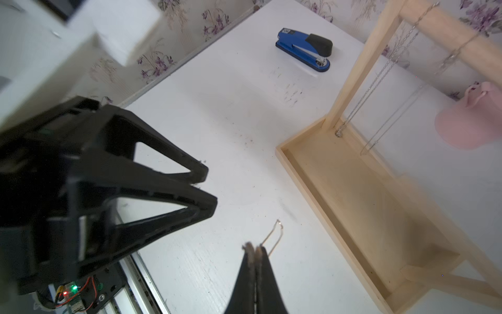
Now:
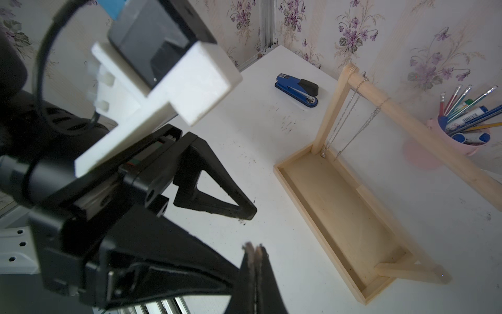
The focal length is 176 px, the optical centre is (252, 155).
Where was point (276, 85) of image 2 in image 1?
[277, 44]
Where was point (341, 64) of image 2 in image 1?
[360, 14]
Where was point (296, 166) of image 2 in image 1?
[304, 147]
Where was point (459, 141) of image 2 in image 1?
out of view
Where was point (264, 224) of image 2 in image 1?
[264, 218]
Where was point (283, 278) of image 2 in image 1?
[288, 285]
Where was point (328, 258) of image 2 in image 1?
[344, 259]
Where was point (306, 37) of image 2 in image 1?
out of view
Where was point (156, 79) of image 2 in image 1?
moved
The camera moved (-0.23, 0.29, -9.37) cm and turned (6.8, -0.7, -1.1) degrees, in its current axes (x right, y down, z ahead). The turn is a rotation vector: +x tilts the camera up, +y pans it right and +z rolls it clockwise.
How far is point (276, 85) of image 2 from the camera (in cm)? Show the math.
Match in image 1: (277, 44)
Lens distortion: small, but non-square pixels can throw off triangulation
Estimated depth ~ 60.1 cm
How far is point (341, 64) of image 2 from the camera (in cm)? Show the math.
Match in image 1: (360, 14)
Lens distortion: small, but non-square pixels can throw off triangulation
Estimated depth ~ 57.9 cm
